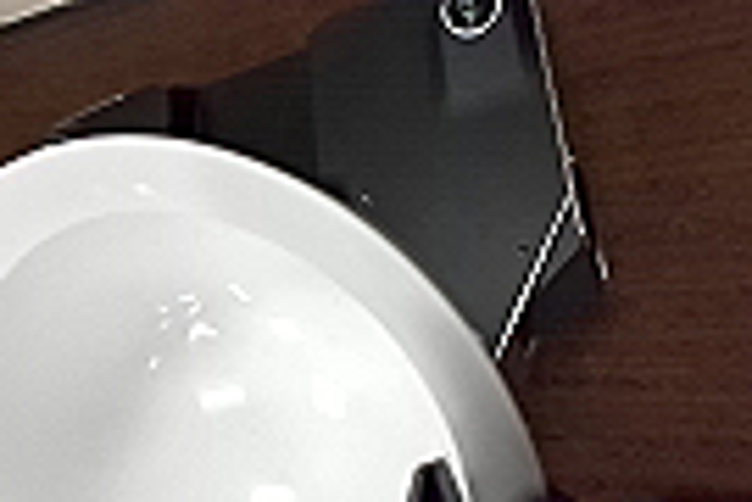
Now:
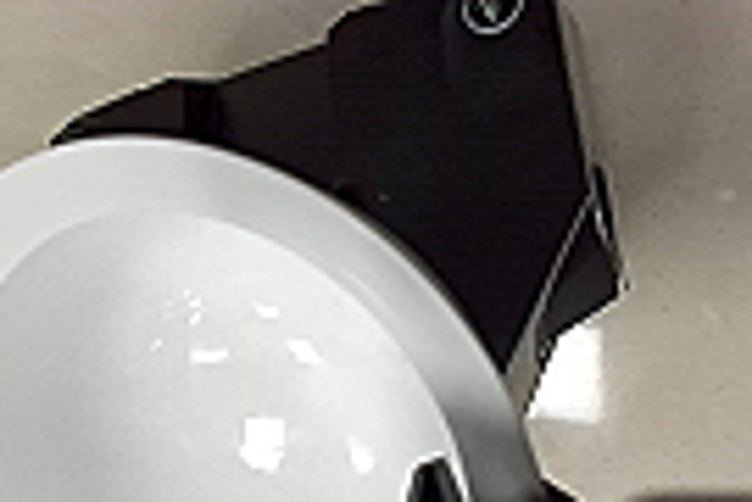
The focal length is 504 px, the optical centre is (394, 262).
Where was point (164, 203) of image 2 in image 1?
moved
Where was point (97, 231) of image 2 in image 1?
moved
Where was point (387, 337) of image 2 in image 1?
moved
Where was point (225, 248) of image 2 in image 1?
moved
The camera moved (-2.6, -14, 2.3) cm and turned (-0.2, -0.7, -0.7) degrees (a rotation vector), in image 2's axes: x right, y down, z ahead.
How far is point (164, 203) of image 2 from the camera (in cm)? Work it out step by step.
Match in image 1: it moved, so can't triangulate
Estimated depth ~ 15.3 cm
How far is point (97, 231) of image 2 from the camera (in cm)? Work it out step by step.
Match in image 1: it moved, so can't triangulate
Estimated depth ~ 15.9 cm
